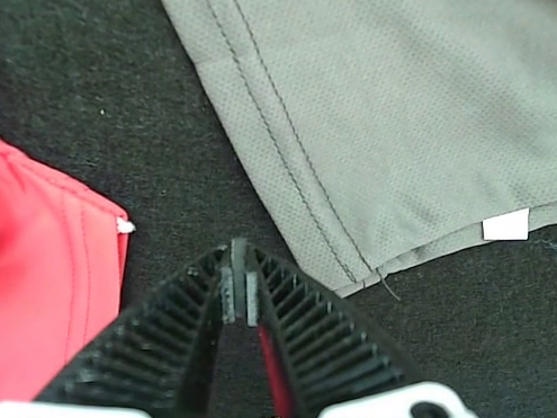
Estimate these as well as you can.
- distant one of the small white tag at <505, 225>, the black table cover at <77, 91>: small white tag
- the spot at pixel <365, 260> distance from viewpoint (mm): 173
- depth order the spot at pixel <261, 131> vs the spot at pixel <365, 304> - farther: spot at pixel <365, 304>
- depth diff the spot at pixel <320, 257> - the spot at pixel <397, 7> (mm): 36
